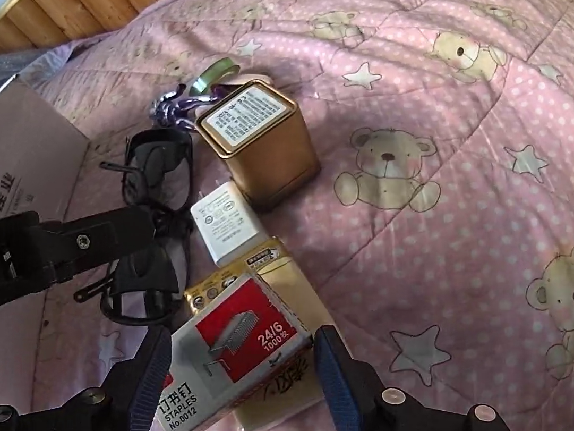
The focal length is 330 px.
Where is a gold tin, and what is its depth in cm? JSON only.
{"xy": [256, 129], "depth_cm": 15.2}
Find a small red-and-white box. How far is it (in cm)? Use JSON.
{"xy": [247, 335], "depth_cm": 11.4}
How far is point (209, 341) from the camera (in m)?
0.12
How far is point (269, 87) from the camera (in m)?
0.16
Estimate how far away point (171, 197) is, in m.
0.23
